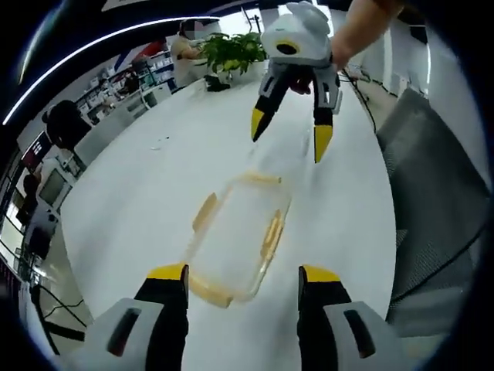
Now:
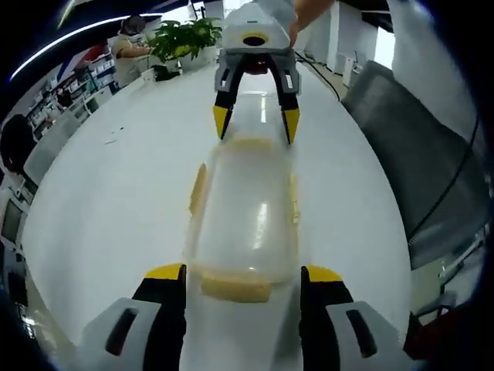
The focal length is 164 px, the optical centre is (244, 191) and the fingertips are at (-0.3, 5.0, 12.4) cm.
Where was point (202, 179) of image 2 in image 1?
[210, 205]
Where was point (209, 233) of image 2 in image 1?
[204, 249]
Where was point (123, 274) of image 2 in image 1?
[141, 261]
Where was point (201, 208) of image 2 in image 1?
[204, 227]
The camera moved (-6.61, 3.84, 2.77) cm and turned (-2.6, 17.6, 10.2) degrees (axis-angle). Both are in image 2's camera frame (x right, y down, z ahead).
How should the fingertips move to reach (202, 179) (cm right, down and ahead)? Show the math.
Match in image 1: (210, 205)
Lens distortion: small
With the camera's turn undone = (210, 205) rotated by (2.6, -17.6, -10.2) degrees = (155, 210)
Parallax in x = 155 - 202 = -47 px
Pixels from centre = 155 - 244 = -89 px
Depth = (focal length * move right - pixels from centre * move ahead) / parallax = (164 * (-6.61) - (-89) * 2.77) / (-47) = (-1084.04 - (-246.53)) / (-47) = -837.51 / (-47) = 17.8 cm
Right of the camera = (x - centre x) * depth / focal length = (202 - 244) * 17.8 / 164 = -4.6 cm
Down from the camera = (y - centre y) * depth / focal length = (179 - 191) * 17.8 / 164 = -1.3 cm
Offset = (right, down, depth) - fingertips = (-4.6, -1.3, 17.8) - (-0.3, 5.0, 12.4) = (-4.3, -6.3, 5.4) cm
Would closing now pinch that exact spot? no
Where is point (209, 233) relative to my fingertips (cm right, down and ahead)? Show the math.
Match in image 1: (204, 249)
Lens distortion: small
With the camera's turn undone = (204, 249) rotated by (2.6, -17.6, -10.2) degrees = (158, 259)
Parallax in x = 158 - 209 = -51 px
Pixels from centre = 158 - 244 = -86 px
Depth = (focal length * move right - pixels from centre * move ahead) / parallax = (164 * (-6.61) - (-86) * 2.77) / (-51) = (-1084.04 - (-238.22)) / (-51) = -845.82 / (-51) = 16.6 cm
Right of the camera: about -3.6 cm
Down from the camera: about 4.4 cm
Offset = (right, down, depth) - fingertips = (-3.6, 4.4, 16.6) - (-0.3, 5.0, 12.4) = (-3.3, -0.6, 4.2) cm
Would closing now pinch that exact spot? no
